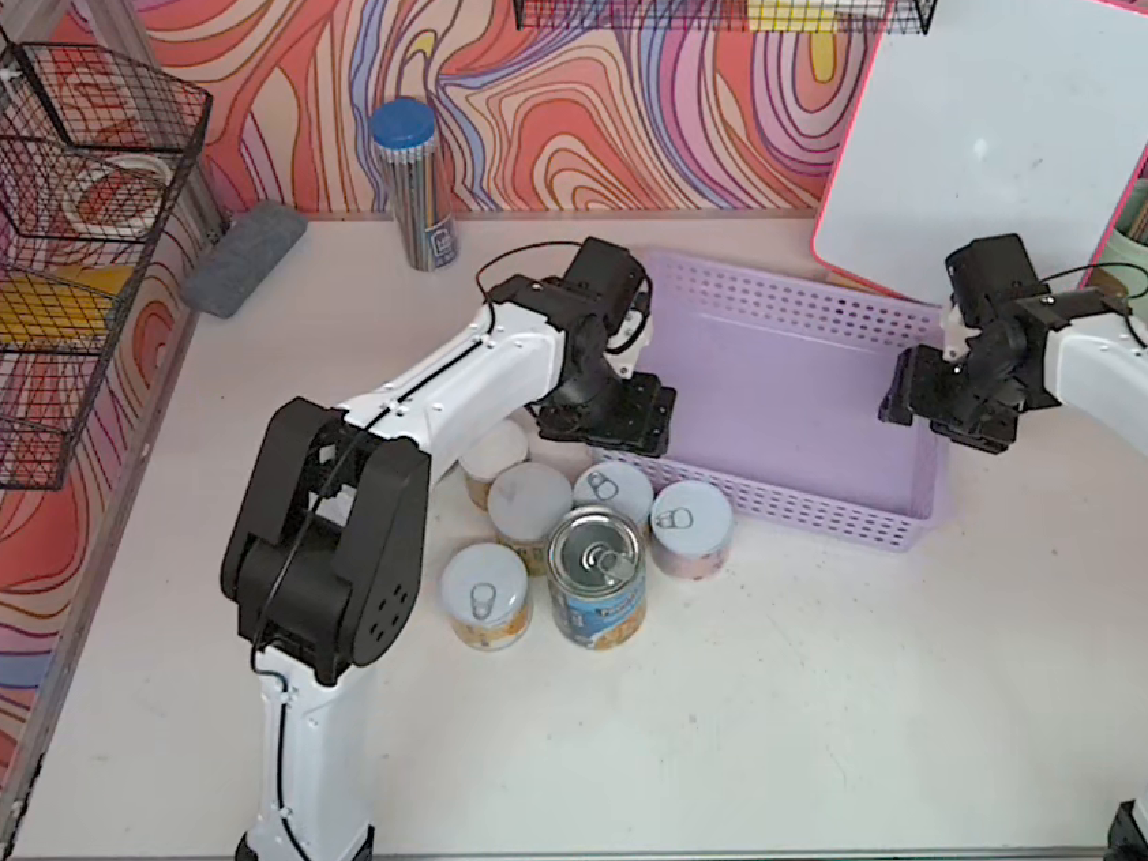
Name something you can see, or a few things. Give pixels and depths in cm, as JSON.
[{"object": "clear tube blue cap", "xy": [402, 126], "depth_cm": 116.7}, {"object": "grey eraser block", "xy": [237, 264], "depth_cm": 115.0}, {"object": "yellow item in left basket", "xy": [48, 304], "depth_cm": 72.6}]
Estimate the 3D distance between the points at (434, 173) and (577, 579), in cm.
48.4
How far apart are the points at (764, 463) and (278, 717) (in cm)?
49.3
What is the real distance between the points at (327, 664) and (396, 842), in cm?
40.5
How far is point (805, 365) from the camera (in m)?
1.091
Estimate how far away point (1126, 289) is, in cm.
103.5
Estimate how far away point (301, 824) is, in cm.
61.2
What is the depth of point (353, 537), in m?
0.526
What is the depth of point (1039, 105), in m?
0.916
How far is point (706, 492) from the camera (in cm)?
92.7
